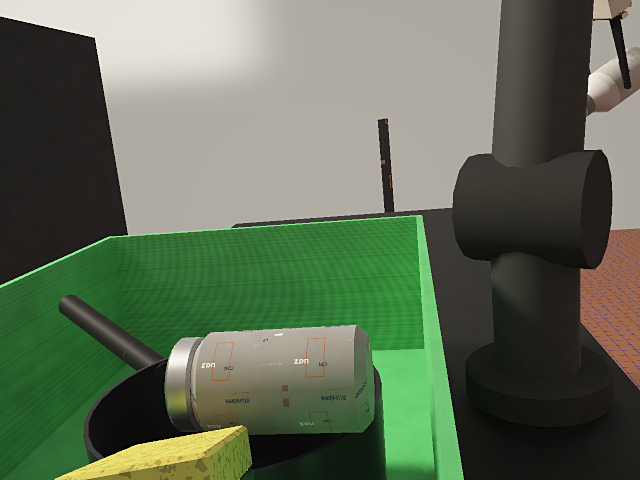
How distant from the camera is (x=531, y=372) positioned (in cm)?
56.3

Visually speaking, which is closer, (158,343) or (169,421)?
(169,421)

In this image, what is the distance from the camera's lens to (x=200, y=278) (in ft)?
2.474

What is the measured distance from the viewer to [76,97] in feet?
5.260

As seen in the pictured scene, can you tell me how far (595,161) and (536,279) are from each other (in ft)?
0.378

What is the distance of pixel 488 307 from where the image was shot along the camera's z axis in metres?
0.870

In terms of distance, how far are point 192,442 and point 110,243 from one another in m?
0.536

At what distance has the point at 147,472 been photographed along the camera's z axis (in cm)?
22.3

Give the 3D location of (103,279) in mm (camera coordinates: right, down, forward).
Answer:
(-268, 49, 734)

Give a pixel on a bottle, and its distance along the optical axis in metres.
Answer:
(612, 83), 0.730 metres

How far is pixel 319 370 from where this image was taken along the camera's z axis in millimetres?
319

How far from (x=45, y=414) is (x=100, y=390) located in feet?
0.340

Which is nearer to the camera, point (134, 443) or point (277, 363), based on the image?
point (277, 363)

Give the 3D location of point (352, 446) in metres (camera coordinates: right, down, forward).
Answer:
(0.019, 0.121, 0.347)

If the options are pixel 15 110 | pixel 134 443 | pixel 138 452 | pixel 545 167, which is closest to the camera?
pixel 138 452

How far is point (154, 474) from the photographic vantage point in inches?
8.76

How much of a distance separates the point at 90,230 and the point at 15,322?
1.117 metres

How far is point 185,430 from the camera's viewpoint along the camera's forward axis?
346 millimetres
